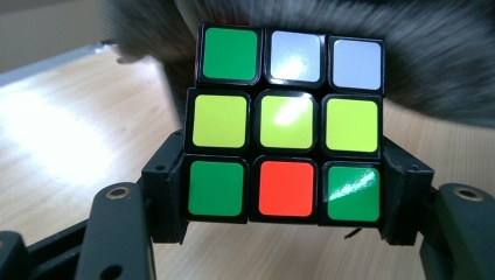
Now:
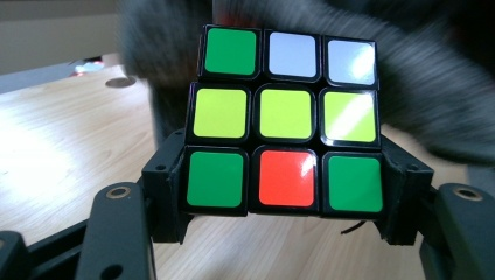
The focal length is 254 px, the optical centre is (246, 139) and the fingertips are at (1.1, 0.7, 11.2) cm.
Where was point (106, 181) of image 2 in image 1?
[122, 158]
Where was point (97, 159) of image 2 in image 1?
[112, 136]
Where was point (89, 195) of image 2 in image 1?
[106, 173]
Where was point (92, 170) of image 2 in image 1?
[108, 148]
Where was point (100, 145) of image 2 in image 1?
[115, 122]
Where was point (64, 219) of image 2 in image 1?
[83, 198]
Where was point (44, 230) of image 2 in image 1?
[65, 208]
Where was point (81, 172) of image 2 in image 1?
[97, 150]
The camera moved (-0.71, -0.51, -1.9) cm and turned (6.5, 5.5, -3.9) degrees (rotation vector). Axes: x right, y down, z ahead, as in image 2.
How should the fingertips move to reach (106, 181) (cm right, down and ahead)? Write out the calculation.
Same point in image 1: (122, 158)
Lens distortion: small
Without the rotation = (122, 158) rotated by (-6.5, -5.5, 3.9) degrees = (86, 179)
Shift in x = 86 − 106 = -20 px
Pixels from centre = 86 − 246 = -160 px
Depth = (focal length × move right − pixels from centre × move ahead) ÷ shift = (254 × (-0.71) − (-160) × (-1.9)) ÷ (-20) = (-180.34 − 304) ÷ (-20) = -484.34 ÷ (-20) = 24.2 cm
Right of the camera = (x − centre x) × depth ÷ focal length = (106 − 246) × 24.2 ÷ 254 = -13.3 cm
Down from the camera = (y − centre y) × depth ÷ focal length = (181 − 139) × 24.2 ÷ 254 = 4.0 cm
Offset = (right, down, depth) − fingertips = (-13.3, 4.0, 24.2) − (1.1, 0.7, 11.2) = (-14.4, 3.3, 13.0) cm
Would closing now pinch that exact spot? no
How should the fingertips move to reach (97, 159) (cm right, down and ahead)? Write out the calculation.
Same point in image 1: (112, 136)
Lens distortion: small
Without the rotation = (112, 136) rotated by (-6.5, -5.5, 3.9) degrees = (78, 155)
Shift in x = 78 − 97 = -19 px
Pixels from centre = 78 − 246 = -168 px
Depth = (focal length × move right − pixels from centre × move ahead) ÷ shift = (254 × (-0.71) − (-168) × (-1.9)) ÷ (-19) = (-180.34 − 319.2) ÷ (-19) = -499.54 ÷ (-19) = 26.3 cm
Right of the camera = (x − centre x) × depth ÷ focal length = (97 − 246) × 26.3 ÷ 254 = -15.4 cm
Down from the camera = (y − centre y) × depth ÷ focal length = (159 − 139) × 26.3 ÷ 254 = 2.1 cm
Offset = (right, down, depth) − fingertips = (-15.4, 2.1, 26.3) − (1.1, 0.7, 11.2) = (-16.5, 1.4, 15.1) cm
Would closing now pinch that exact spot? no
